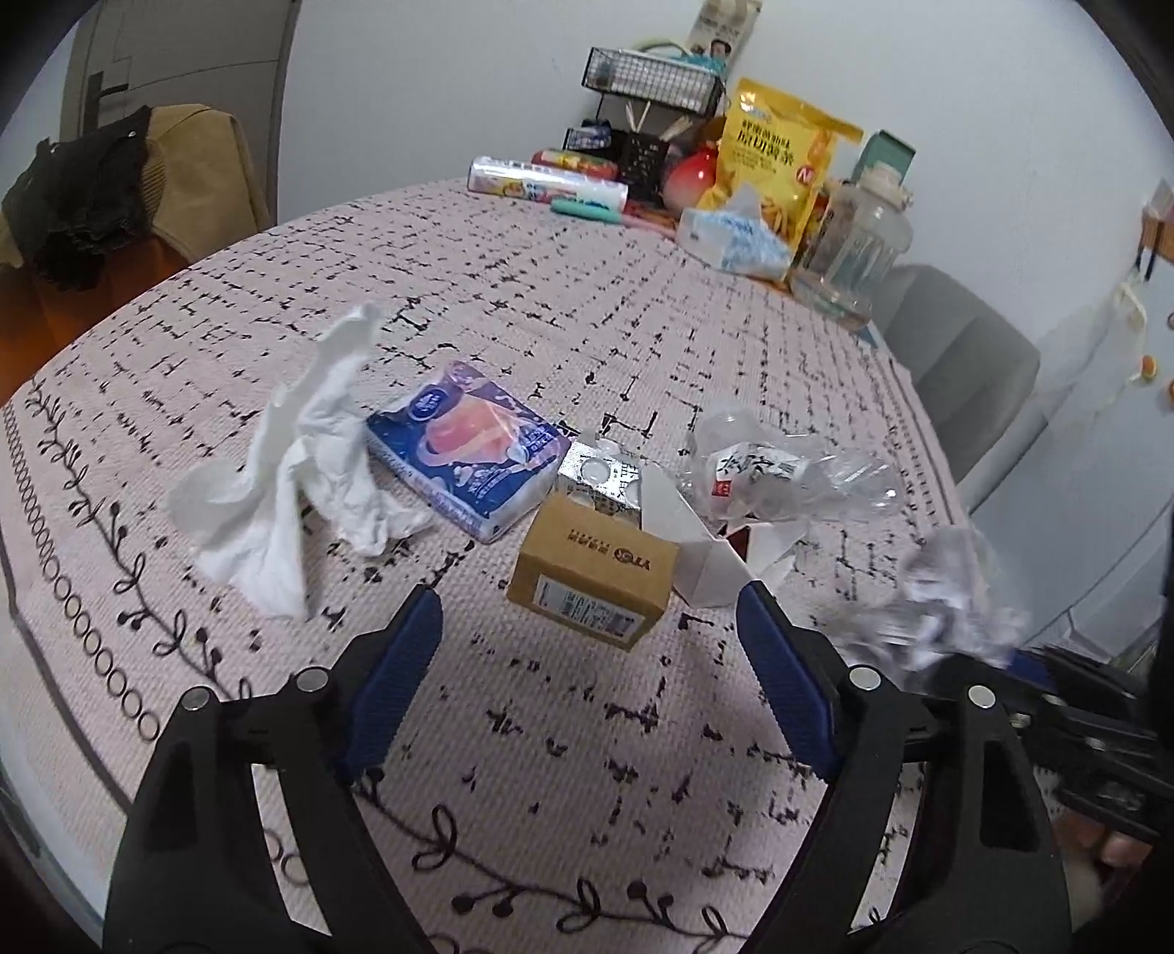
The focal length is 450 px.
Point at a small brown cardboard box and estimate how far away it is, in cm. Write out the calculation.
Position in the image: (588, 571)
Opposite edges: (524, 541), (666, 604)
Size in the image = sqrt((666 - 524)^2 + (604 - 541)^2) = 155 px
Physical size: about 4.5 cm
Depth = focal length * physical size / size in the image = 450 * 4.5 / 155 = 13.1 cm
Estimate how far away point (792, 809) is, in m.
0.11
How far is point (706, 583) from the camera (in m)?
0.15
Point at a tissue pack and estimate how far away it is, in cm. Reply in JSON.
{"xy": [462, 442], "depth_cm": 16.2}
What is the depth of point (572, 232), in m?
0.43
